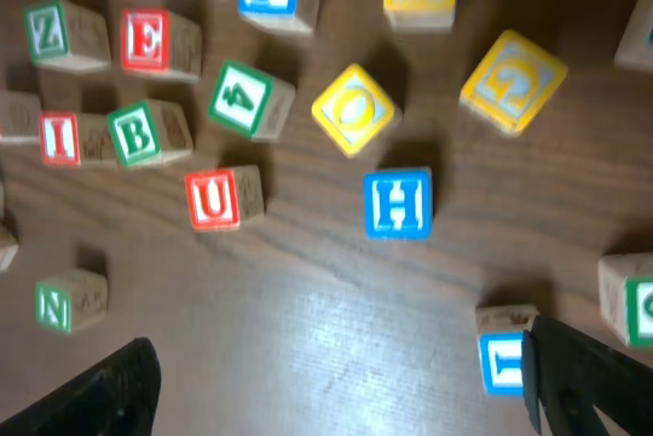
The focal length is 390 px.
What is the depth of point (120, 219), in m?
0.267
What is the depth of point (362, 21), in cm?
20.0
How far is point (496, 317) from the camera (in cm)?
19.3
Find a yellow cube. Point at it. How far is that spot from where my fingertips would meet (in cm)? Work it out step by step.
Where the fingertips would meet: at (329, 360), depth ~ 9.5 cm
Yellow cube: at (518, 78), depth ~ 15.8 cm
Forward = object depth - fingertip depth = 15.8 - 9.5 = 6.3 cm
Right of the fingertips ~ 7.6 cm
Down from the fingertips ~ -9.1 cm
Total distance = sqrt(forward**2 + right**2 + down**2) = sqrt(6.3**2 + 7.6**2 + (-9.1)**2) = 13.4 cm
